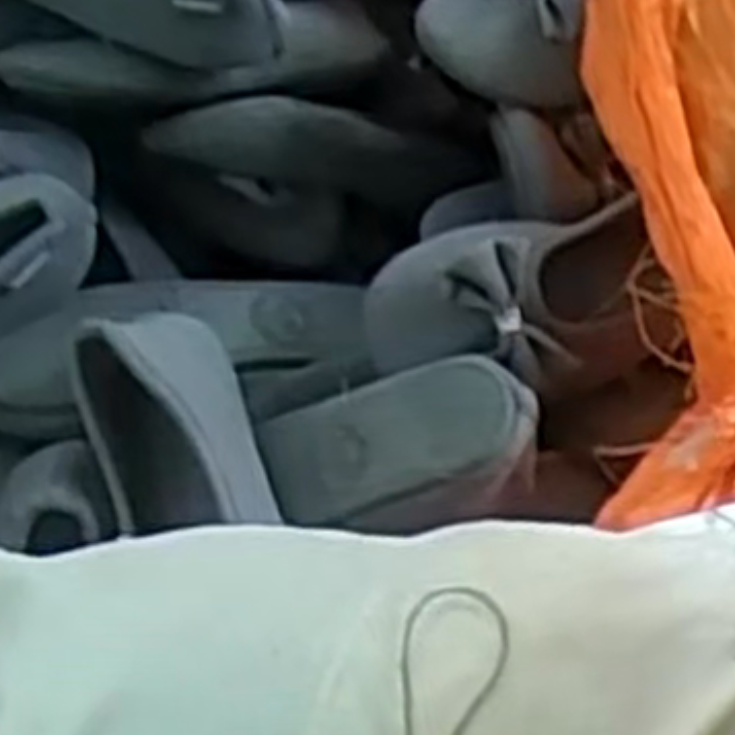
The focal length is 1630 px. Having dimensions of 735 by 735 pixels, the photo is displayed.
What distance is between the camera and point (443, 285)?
29.77 inches

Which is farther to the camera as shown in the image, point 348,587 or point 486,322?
point 486,322

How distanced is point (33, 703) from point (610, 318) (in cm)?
43.0

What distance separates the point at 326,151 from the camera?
925 mm

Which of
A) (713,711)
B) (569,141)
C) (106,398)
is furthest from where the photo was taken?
(569,141)

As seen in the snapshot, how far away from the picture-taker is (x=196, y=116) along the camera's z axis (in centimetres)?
89.3

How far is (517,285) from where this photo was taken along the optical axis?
0.75 m

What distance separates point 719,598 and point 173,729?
0.494 feet

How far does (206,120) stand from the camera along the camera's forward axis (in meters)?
0.90

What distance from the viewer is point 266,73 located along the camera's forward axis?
88.0 centimetres

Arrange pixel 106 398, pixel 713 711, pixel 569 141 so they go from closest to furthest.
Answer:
pixel 713 711, pixel 106 398, pixel 569 141

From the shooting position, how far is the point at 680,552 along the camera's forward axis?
18.10 inches

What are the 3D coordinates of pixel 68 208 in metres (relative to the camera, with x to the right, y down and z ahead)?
(-0.161, -0.085, 0.879)

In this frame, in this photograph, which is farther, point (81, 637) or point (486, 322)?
point (486, 322)

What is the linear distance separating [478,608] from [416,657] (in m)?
0.02

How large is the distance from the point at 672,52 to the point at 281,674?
0.48 metres

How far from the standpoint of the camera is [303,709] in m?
0.41

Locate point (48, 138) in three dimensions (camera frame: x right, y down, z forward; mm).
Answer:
(-171, -123, 876)

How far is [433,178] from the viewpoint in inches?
37.93

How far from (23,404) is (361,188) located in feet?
0.80

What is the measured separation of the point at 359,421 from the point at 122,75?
0.26 meters

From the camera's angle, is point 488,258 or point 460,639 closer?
point 460,639

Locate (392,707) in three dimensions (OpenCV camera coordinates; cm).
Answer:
(0.6, 8.5, 40.9)
